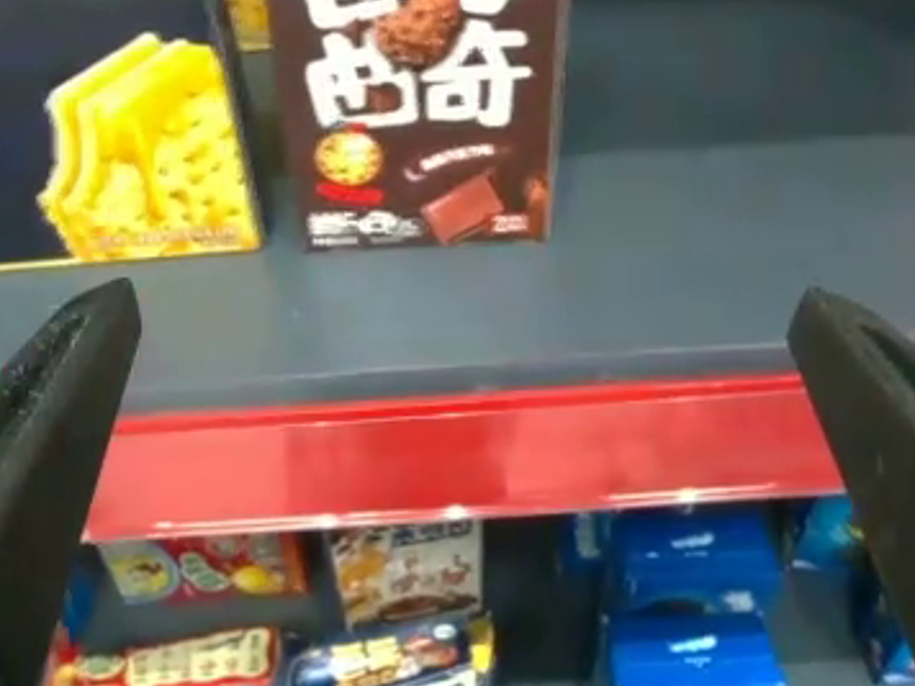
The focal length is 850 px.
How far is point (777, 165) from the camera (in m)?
0.339
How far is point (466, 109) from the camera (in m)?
0.272
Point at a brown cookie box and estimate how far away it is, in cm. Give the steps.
Position in the image: (412, 55)
Edge pixels: (276, 68), (561, 68)
Apparent size = 561 - 276 = 285 px
Physical size ≈ 8.8 cm
Depth = focal length × physical size / apparent size = 850 × 8.8 / 285 = 26.2 cm
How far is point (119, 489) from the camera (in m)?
0.262
